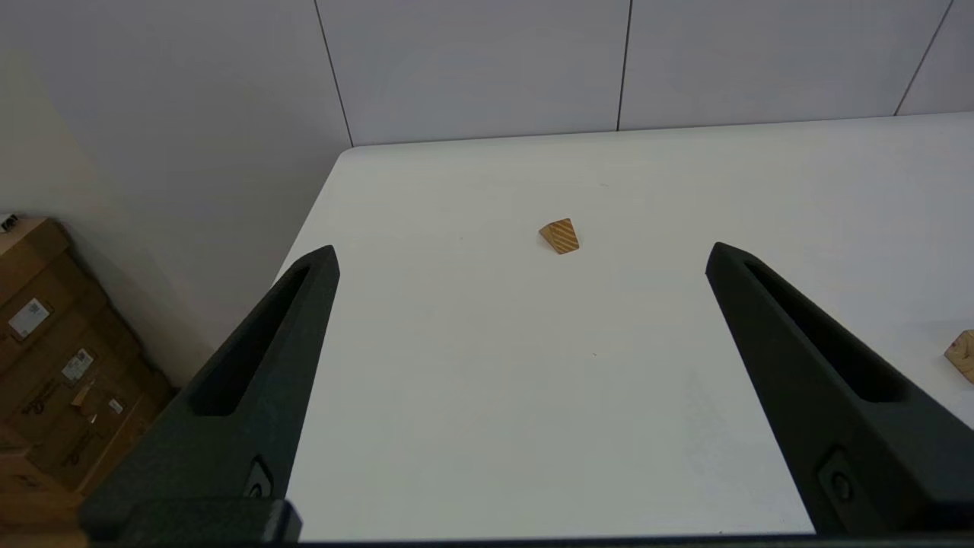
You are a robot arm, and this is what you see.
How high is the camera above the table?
12.7 inches
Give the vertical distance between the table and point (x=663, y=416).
0.0 inches
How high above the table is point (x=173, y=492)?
10.3 inches
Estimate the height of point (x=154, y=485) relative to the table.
10.3 inches
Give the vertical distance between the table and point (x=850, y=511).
9.6 inches
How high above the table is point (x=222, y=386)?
10.1 inches
